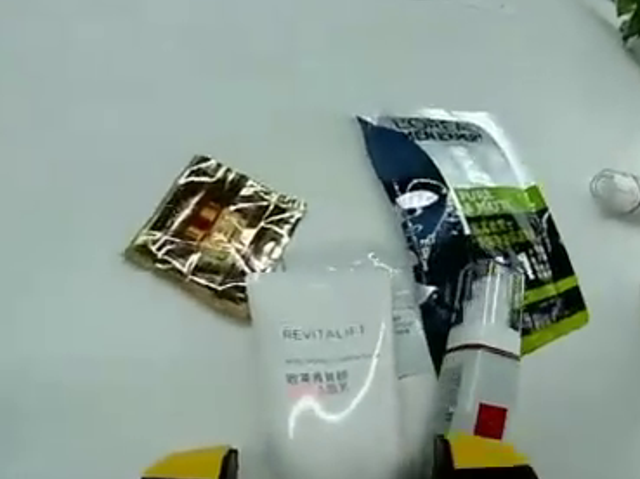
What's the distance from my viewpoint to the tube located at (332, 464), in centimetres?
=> About 11.2 cm from the camera.
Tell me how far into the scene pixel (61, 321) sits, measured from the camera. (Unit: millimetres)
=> Maybe 132 mm.
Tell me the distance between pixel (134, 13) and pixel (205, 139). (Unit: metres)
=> About 0.167 m apart.
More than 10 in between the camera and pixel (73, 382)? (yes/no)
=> no
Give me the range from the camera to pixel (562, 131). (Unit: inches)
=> Its depth is about 10.4 in.
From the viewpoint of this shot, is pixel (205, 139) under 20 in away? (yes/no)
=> yes
